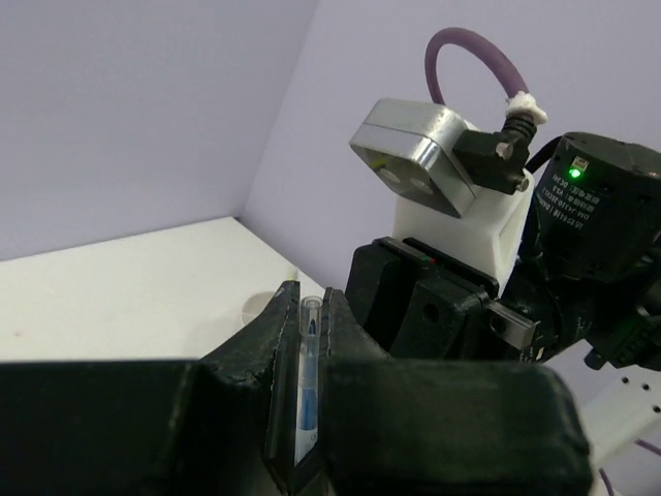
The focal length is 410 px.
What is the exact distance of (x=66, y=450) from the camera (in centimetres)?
3.0

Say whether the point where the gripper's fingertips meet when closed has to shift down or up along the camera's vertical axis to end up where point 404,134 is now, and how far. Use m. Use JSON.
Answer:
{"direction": "up", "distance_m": 0.057}

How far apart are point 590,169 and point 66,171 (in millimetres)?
668

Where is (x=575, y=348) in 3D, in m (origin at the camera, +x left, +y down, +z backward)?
(-0.436, 0.172, -0.714)

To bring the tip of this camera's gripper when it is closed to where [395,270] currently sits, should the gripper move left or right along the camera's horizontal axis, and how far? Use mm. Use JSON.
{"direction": "right", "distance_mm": 32}

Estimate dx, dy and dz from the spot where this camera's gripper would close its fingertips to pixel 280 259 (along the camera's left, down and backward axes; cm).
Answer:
(10.6, 0.1, -75.8)

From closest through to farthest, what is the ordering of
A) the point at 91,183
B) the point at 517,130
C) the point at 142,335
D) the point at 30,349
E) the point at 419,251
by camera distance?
the point at 517,130
the point at 419,251
the point at 30,349
the point at 142,335
the point at 91,183

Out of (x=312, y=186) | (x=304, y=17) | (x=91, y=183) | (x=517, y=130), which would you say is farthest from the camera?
(x=312, y=186)

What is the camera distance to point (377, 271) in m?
0.162

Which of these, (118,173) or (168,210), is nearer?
(118,173)

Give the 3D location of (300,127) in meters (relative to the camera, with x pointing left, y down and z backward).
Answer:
(0.068, -0.277, -0.906)

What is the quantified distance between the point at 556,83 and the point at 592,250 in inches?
23.38

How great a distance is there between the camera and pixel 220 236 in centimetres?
88.2

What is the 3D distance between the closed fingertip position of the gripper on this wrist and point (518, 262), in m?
0.115

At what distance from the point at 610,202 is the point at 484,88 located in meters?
0.613

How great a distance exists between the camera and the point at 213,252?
819 mm

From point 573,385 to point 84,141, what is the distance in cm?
91.1

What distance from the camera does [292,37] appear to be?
0.806m

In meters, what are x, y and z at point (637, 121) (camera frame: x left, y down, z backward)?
(-0.455, -0.193, -0.594)

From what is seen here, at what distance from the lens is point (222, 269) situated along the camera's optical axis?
2.582 feet

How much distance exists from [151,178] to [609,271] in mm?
731

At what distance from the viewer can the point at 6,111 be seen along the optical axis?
0.492 meters

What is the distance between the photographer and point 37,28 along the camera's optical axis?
0.466 metres

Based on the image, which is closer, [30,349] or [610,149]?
[610,149]

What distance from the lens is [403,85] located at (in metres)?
0.768
